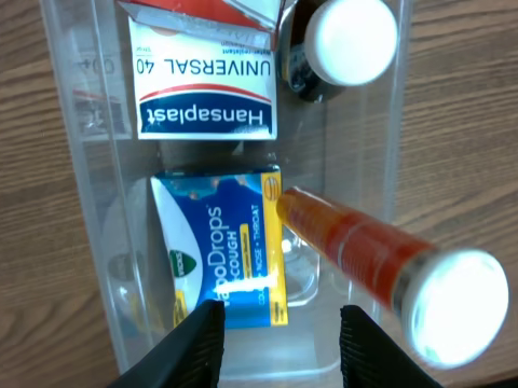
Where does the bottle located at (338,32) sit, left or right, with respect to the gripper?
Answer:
Right.
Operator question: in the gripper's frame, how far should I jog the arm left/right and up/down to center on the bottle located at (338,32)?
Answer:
2.0 cm right, 7.0 cm up.
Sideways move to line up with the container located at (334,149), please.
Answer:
3.8 cm right.
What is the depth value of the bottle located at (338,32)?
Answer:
11.6 cm.
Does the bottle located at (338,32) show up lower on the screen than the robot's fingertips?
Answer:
No.
